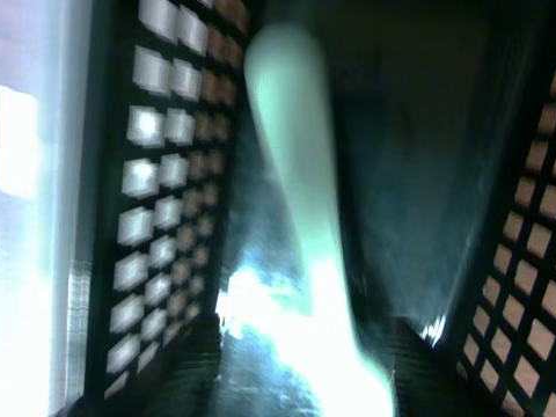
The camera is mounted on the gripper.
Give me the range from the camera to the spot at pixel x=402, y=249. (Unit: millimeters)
149mm
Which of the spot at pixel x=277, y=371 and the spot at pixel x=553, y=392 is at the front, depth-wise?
the spot at pixel x=553, y=392
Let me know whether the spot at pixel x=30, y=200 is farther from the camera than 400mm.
no
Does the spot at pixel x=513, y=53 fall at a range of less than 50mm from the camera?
no
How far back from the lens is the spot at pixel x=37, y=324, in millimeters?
194mm
